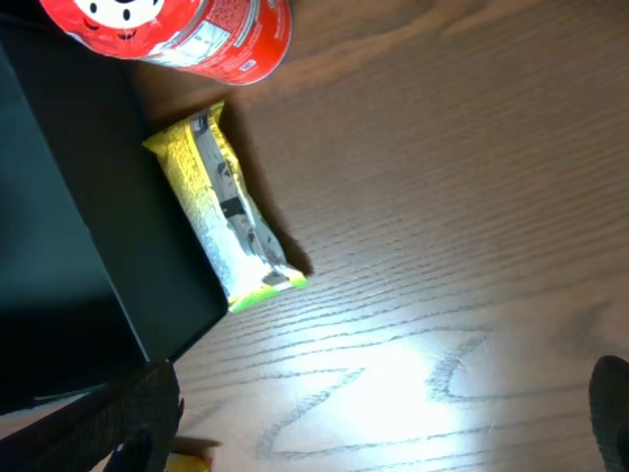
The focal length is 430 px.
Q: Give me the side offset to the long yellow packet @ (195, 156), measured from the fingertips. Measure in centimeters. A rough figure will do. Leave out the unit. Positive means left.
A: +11
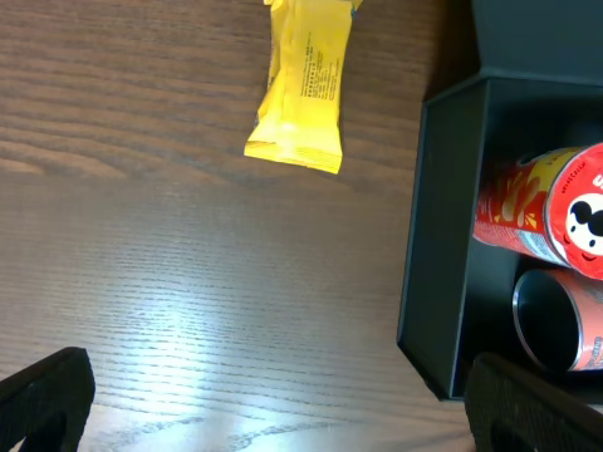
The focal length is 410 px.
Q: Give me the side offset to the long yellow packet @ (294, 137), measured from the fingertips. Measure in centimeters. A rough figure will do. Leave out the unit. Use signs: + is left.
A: -1
